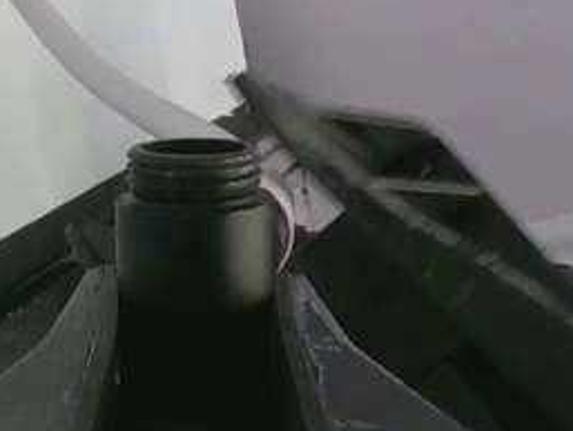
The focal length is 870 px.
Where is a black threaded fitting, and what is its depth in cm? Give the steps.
Pixel: (210, 170)
Edge pixels: (128, 173), (259, 173)
Size in pixels = 259 - 128 = 131 px
True size ~ 2.0 cm
Depth = focal length * true size / size in pixels = 870 * 2.0 / 131 = 13.3 cm
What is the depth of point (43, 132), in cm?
53.8
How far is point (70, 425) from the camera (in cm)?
8.8
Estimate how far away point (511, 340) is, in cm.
20.4
